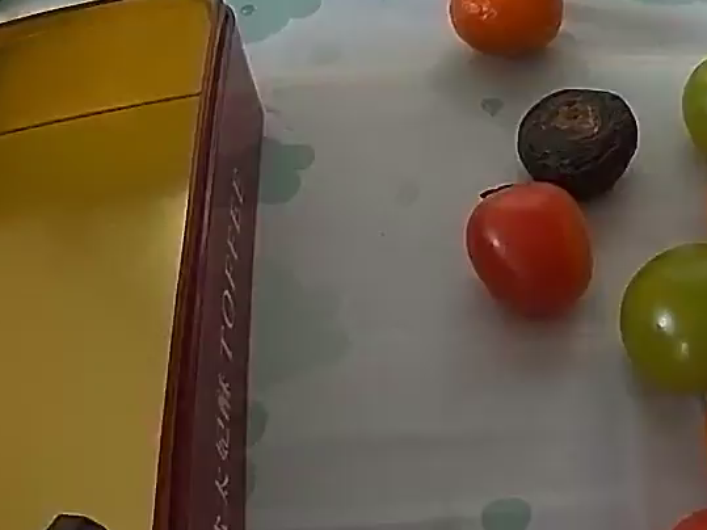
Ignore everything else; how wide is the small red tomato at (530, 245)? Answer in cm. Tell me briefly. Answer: Just about 3.0 centimetres.
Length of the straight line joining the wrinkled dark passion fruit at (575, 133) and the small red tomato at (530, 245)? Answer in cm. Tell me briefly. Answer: roughly 4.5 centimetres
